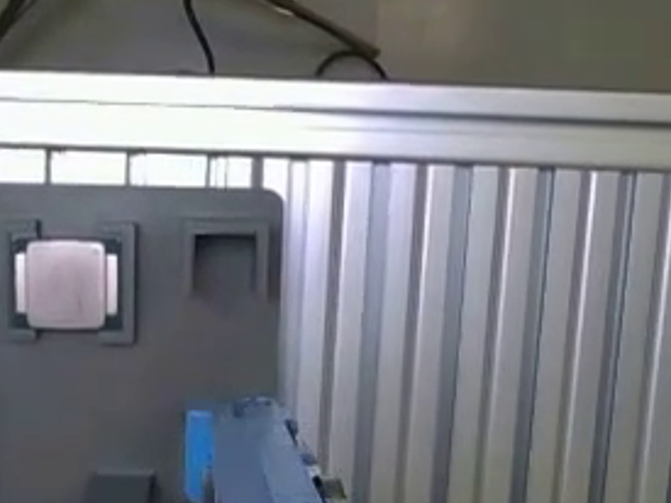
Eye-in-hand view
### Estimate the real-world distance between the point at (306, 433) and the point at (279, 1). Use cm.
75.3 cm

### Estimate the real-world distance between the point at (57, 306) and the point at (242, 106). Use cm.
13.1 cm

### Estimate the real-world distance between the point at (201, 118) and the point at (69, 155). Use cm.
6.6 cm

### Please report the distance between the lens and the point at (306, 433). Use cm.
48.6 cm

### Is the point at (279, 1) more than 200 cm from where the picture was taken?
no

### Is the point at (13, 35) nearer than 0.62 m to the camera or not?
no

